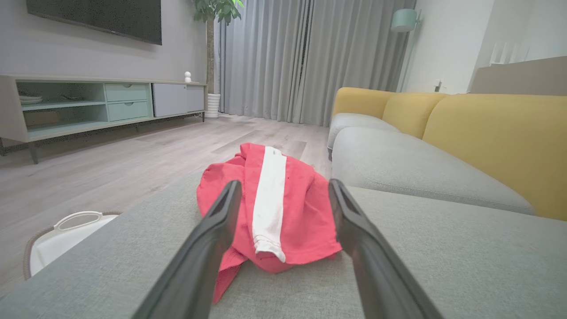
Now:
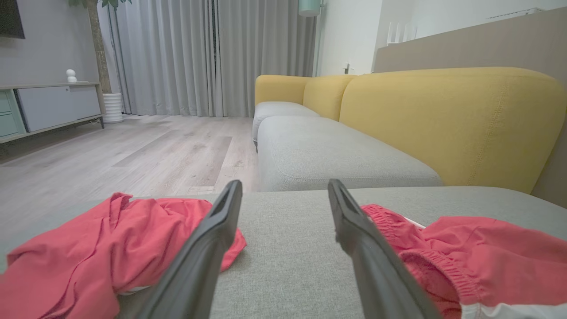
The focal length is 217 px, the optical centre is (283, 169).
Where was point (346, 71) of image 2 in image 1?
[437, 89]
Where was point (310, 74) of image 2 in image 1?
[394, 89]
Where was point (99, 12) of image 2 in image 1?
[215, 26]
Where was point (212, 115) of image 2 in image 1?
[290, 121]
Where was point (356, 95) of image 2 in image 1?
[446, 115]
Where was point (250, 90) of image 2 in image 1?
[328, 101]
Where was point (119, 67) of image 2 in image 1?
[221, 73]
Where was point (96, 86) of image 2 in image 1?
[204, 86]
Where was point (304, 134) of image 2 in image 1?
[385, 146]
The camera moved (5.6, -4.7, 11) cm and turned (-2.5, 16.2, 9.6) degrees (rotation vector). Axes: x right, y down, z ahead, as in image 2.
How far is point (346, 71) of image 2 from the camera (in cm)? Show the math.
In image 1: (437, 89)
Lens distortion: small
Corrected for the turn = (437, 89) rotated by (2.5, -16.2, -9.6) degrees = (347, 72)
Disparity in x = 347 − 346 = 1 px, too small to triangulate
Depth by eye ≈ 220.6 cm
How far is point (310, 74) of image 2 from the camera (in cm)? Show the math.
In image 1: (394, 89)
Lens distortion: small
Corrected for the turn = (394, 89) rotated by (2.5, -16.2, -9.6) degrees = (312, 74)
Disparity in x = 312 − 310 = 2 px, too small to triangulate
Depth by eye ≈ 345.4 cm
